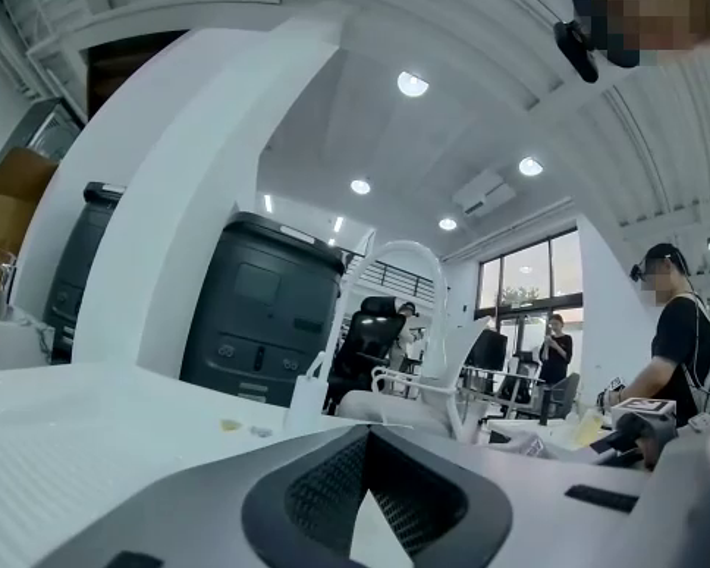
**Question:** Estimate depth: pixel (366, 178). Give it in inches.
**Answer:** 224.1 inches

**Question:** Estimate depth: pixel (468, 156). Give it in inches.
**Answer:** 166.3 inches

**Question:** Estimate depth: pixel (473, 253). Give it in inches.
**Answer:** 250.9 inches

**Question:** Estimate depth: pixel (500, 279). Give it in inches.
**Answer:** 227.1 inches

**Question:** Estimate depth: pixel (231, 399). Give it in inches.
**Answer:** 14.7 inches

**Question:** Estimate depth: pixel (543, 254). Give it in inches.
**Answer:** 182.7 inches

